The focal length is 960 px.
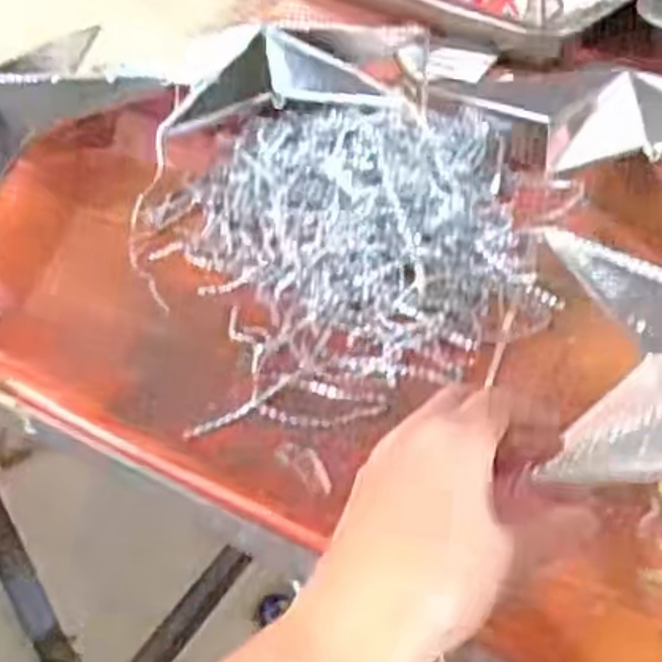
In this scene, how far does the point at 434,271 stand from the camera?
0.580 meters

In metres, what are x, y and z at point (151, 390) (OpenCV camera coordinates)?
(-0.100, 0.033, 0.545)

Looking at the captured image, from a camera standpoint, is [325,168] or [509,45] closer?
[325,168]

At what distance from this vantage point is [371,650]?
33.4cm

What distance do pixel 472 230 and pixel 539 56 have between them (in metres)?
0.255

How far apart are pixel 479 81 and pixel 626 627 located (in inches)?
18.89

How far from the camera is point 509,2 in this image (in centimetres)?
79.2

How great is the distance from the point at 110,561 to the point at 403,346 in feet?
2.325

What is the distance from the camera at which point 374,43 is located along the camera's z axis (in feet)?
2.544

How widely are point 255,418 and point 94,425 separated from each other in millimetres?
89

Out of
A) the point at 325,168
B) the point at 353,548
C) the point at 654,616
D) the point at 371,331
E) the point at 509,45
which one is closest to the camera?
the point at 353,548

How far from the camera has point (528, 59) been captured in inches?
31.11

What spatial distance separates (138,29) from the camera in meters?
1.122

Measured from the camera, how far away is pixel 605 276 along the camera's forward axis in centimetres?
47.7

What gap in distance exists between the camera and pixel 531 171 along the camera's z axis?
673mm

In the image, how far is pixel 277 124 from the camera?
0.672 metres

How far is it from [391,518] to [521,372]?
208 millimetres

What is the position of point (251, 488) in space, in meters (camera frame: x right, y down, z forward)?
(-0.040, 0.079, 0.492)

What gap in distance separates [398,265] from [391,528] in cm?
25.7

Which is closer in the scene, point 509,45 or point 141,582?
point 509,45

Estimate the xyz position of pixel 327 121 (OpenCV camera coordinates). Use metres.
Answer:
(-0.002, -0.146, 0.666)

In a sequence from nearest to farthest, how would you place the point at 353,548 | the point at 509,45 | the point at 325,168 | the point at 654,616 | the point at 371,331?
1. the point at 353,548
2. the point at 654,616
3. the point at 371,331
4. the point at 325,168
5. the point at 509,45
